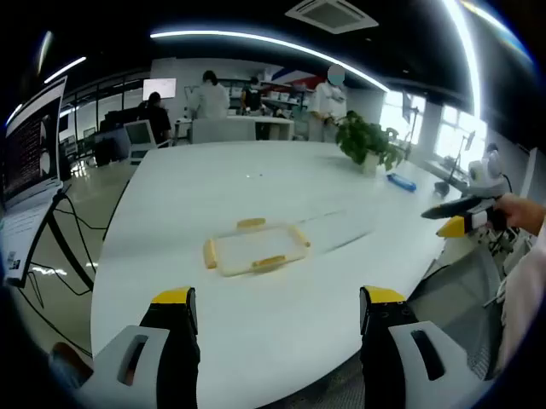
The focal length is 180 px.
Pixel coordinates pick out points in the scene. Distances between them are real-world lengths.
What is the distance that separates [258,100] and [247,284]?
417.2 centimetres

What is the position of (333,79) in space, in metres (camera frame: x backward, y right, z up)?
(-1.387, 0.528, 1.210)

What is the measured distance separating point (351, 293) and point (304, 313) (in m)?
0.095

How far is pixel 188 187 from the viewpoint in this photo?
0.528m

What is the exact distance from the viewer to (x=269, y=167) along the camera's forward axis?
2.474 feet

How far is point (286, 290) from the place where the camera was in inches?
10.61

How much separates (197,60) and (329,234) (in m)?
5.071

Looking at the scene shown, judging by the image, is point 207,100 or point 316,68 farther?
point 316,68

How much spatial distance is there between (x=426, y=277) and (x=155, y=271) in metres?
0.571

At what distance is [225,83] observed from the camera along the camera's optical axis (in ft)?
12.301

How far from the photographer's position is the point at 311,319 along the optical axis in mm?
227

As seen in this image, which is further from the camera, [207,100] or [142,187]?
[207,100]

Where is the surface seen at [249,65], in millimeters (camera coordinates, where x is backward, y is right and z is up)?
(-3801, -787, 3798)

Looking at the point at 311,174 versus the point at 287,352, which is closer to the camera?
the point at 287,352

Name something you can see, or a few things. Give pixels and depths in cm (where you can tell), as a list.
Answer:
- yellow latches (210,253): 31.1 cm
- clear plastic container (254,249)
- white table (213,196): 49.8 cm

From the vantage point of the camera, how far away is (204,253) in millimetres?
314

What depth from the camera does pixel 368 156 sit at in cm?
79.3

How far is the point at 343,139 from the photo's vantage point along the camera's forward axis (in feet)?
2.838
